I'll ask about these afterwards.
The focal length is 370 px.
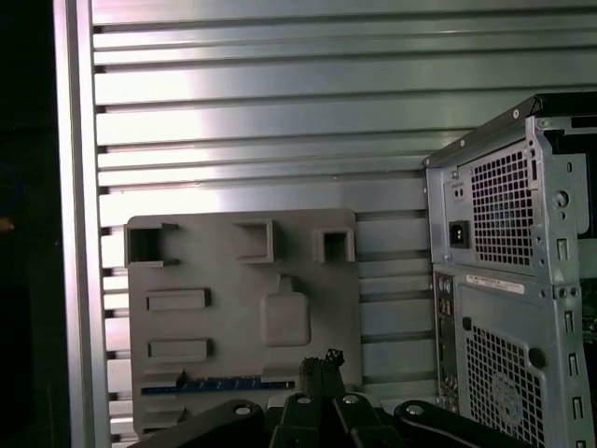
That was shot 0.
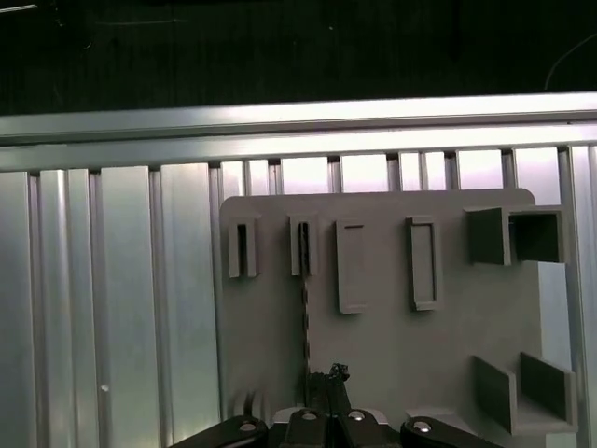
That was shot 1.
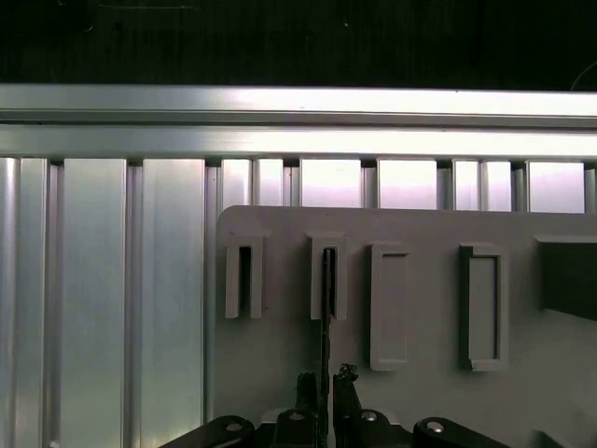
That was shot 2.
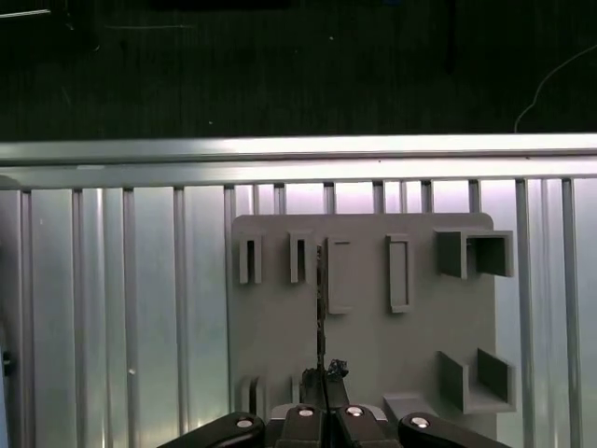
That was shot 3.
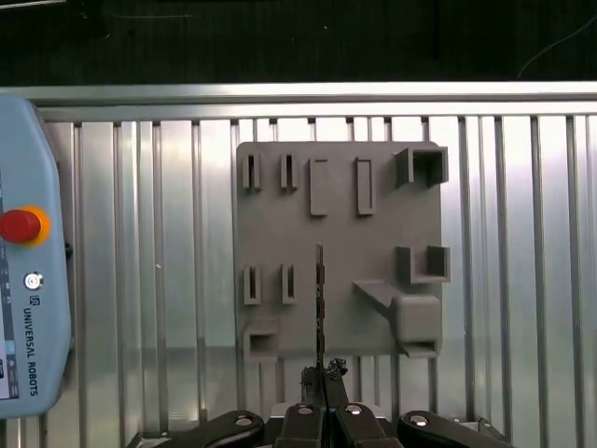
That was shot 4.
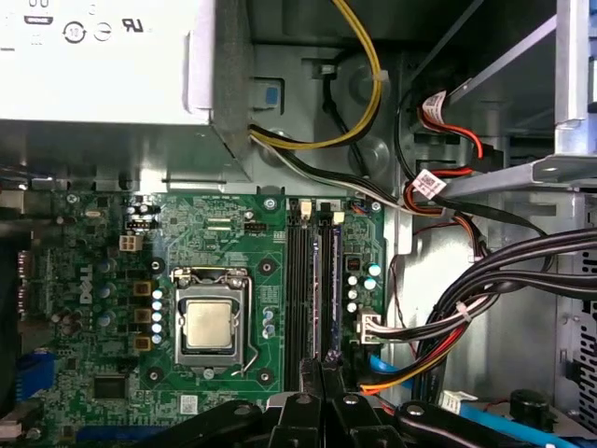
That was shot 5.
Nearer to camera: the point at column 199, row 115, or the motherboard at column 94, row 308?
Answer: The point at column 199, row 115
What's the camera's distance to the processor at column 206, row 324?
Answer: ~24 cm
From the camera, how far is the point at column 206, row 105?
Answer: ~11 cm
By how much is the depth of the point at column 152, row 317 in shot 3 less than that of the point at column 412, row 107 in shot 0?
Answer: 8 cm
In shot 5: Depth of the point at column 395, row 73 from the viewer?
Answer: ~26 cm
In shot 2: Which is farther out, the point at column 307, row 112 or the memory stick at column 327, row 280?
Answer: The point at column 307, row 112
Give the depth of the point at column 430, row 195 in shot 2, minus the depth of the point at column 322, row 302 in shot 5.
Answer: -6 cm
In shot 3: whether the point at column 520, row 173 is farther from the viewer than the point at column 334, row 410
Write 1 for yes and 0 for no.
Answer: 1
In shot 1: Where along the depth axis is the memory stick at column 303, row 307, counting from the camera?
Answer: ~23 cm
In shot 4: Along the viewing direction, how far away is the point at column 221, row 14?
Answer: ~115 cm
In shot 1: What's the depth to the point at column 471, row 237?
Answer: ~24 cm
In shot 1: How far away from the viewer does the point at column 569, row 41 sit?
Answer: ~106 cm
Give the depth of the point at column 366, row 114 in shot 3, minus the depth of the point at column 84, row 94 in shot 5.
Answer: 98 cm
